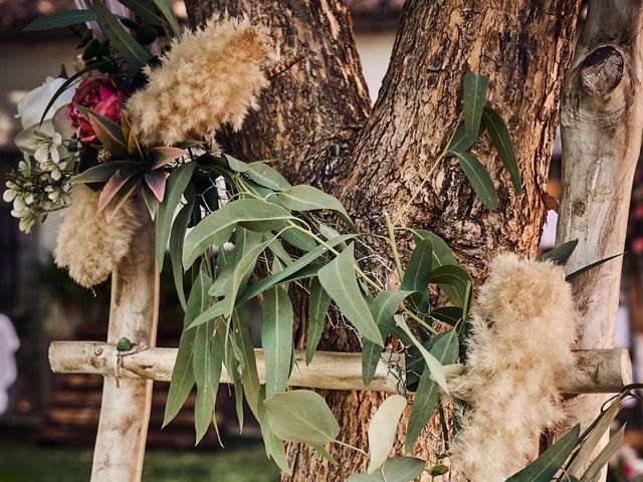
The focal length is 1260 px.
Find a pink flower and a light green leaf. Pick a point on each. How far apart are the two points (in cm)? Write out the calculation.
Pink flower: pixel (96, 102), depth ≈ 133.0 cm
Light green leaf: pixel (185, 353), depth ≈ 123.9 cm
Difference across the image ≈ 27.6 cm
Depth difference = 133.0 - 123.9 = 9.1 cm
Straight-line distance = √(difference across the image² + depth difference²) = √(27.6² + 9.1²) = 29.1 cm
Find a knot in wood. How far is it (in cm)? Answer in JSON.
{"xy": [602, 70], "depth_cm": 122.9}
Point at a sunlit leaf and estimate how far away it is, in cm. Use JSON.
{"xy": [430, 387], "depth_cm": 112.0}
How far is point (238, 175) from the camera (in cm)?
125.4
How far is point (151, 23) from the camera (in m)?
1.384
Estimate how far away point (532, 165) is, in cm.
131.0
